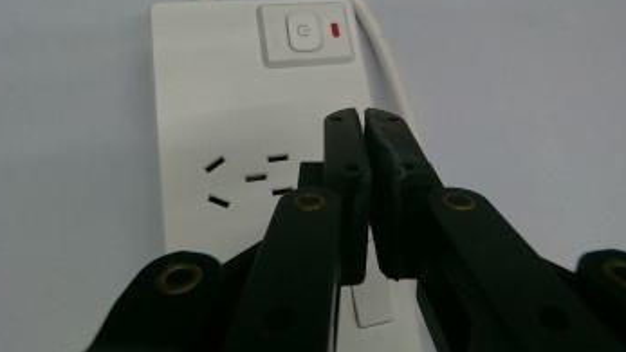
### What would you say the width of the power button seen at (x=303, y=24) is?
Looks like 0.013m.

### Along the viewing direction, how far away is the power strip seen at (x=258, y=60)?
0.158m, roughly.

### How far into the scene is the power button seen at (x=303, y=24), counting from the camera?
About 0.163m from the camera.

